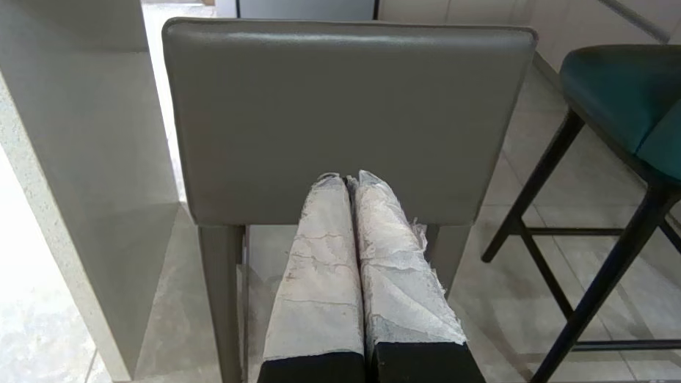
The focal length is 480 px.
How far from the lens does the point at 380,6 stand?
2322 mm

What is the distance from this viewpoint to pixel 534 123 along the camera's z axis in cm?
192.0

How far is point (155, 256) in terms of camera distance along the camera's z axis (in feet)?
3.808

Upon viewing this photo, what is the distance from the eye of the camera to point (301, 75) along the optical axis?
484mm

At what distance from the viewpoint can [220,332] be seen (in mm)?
752

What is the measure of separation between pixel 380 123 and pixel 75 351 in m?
0.898

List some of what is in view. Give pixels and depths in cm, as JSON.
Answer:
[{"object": "grey stool", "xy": [349, 116], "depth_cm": 52.1}]

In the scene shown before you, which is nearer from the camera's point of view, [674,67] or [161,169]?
[674,67]

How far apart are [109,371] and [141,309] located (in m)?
0.156

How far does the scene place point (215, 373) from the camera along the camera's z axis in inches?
39.52

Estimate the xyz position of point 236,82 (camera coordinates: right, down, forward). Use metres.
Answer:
(-0.106, -0.110, 0.483)

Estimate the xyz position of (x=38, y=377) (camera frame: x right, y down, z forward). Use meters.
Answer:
(-0.642, 0.395, 0.948)

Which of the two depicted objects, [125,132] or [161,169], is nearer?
[125,132]

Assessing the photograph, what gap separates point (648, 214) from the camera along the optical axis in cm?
80.9

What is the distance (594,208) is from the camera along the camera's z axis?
1.548 metres

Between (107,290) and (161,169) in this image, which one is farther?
(161,169)

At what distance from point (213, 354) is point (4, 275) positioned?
603 millimetres

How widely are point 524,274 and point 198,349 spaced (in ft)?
2.825
